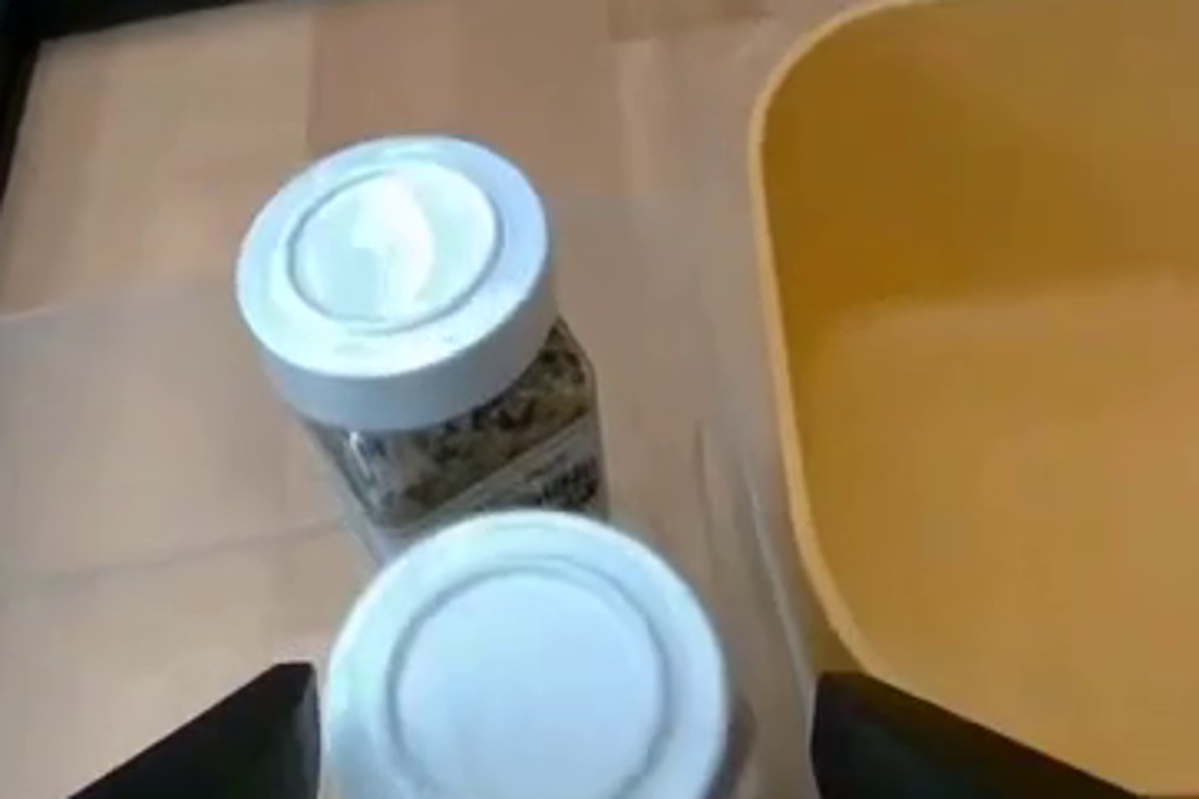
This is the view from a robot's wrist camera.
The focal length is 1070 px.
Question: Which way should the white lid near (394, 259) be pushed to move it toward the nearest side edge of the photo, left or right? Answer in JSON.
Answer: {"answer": "left"}

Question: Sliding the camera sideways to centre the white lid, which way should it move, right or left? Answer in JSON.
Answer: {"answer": "left"}

